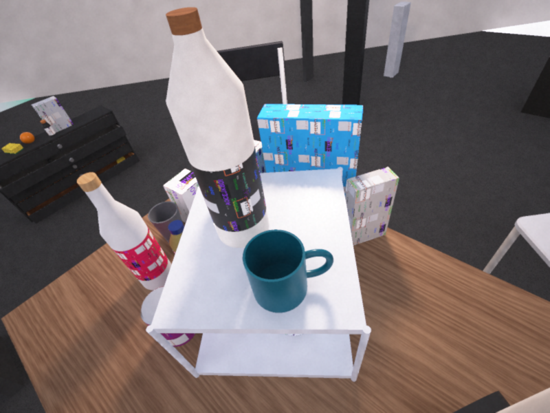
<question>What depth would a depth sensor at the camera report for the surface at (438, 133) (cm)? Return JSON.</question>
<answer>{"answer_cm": 231.3}</answer>
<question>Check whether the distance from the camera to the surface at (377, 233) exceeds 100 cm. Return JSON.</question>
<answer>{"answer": false}</answer>
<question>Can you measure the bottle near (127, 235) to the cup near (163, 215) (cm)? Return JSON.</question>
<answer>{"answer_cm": 20.4}</answer>
